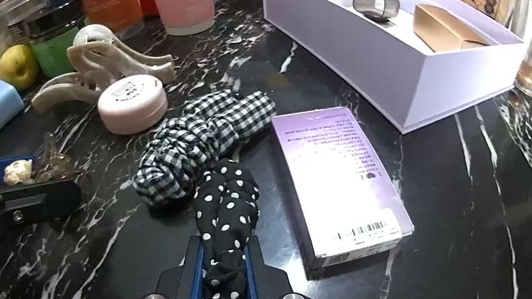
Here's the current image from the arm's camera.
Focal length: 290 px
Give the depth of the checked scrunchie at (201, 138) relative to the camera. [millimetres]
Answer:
150 millimetres
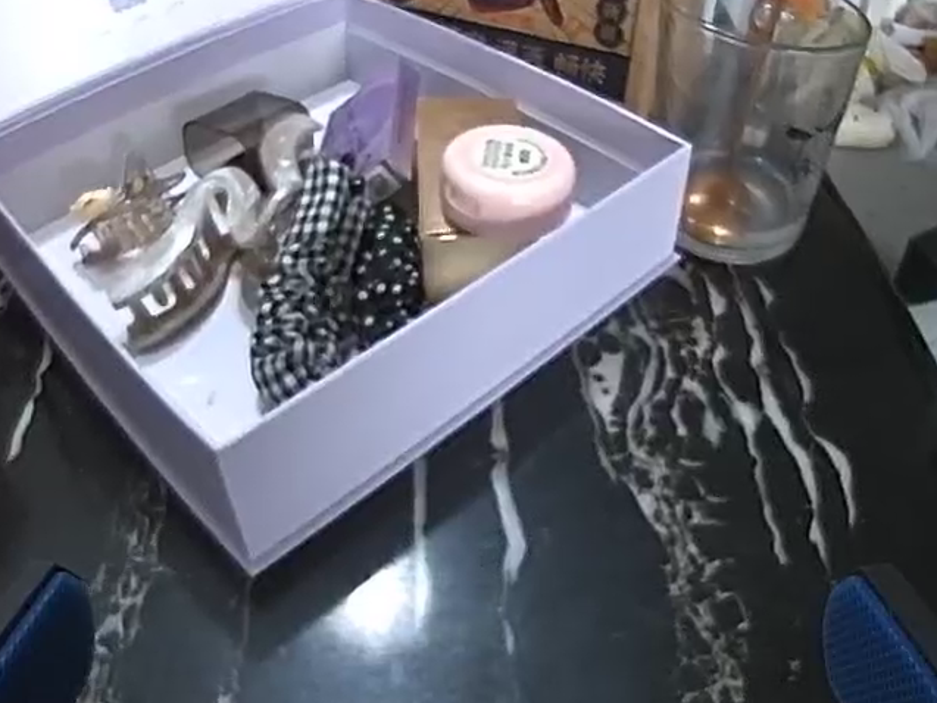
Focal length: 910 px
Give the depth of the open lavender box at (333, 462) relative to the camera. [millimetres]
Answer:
275 millimetres
